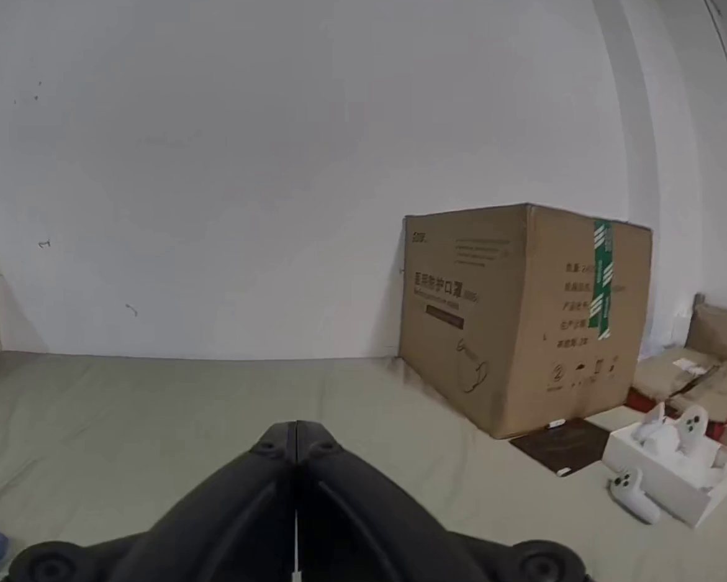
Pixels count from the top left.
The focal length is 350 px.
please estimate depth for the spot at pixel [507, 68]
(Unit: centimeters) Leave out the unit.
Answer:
121.5
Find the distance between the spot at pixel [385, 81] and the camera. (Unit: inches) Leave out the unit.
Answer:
43.1
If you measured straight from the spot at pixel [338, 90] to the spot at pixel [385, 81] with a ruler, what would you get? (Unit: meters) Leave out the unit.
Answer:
0.178
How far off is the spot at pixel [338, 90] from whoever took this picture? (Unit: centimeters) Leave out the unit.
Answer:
105.5
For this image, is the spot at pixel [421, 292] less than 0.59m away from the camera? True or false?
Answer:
false
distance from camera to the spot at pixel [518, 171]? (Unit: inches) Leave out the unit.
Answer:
51.2
